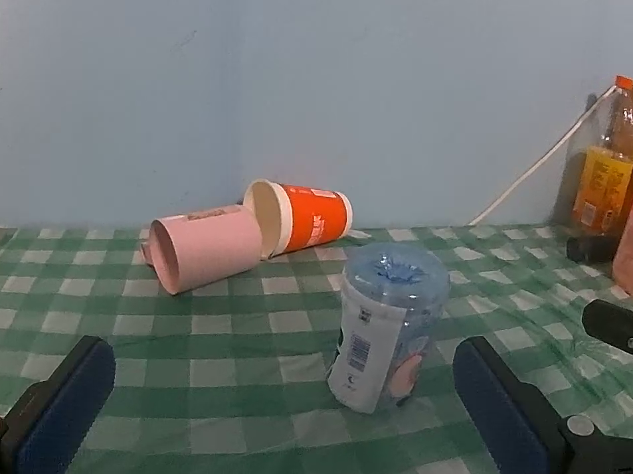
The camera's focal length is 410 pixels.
If the orange cup seen at [293, 216] were mistakenly moved to exactly where the pink cup seen at [193, 249] is, would it shift to the left or right? Format: JSON
=> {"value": "left"}
Going left to right through the image, is the orange juice bottle seen at [610, 159] the first of the orange juice bottle seen at [610, 159] and the pink cup seen at [193, 249] you would count? Format: JSON
=> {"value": "no"}
If you index the photo as a matrix with rows counted from the top, does the orange juice bottle seen at [610, 159] sit in a later row than the pink cup seen at [193, 249]? Format: JSON
=> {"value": "no"}
Between the claim that the orange juice bottle seen at [610, 159] is further left than the orange cup seen at [293, 216] and the claim that the orange cup seen at [293, 216] is further left than the orange juice bottle seen at [610, 159], which is correct, the second claim or the first claim? Format: JSON
=> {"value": "the second claim"}
Treated as a south-up map, would the orange juice bottle seen at [610, 159] lie to the north of the pink cup seen at [193, 249]? Format: JSON
=> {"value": "no"}
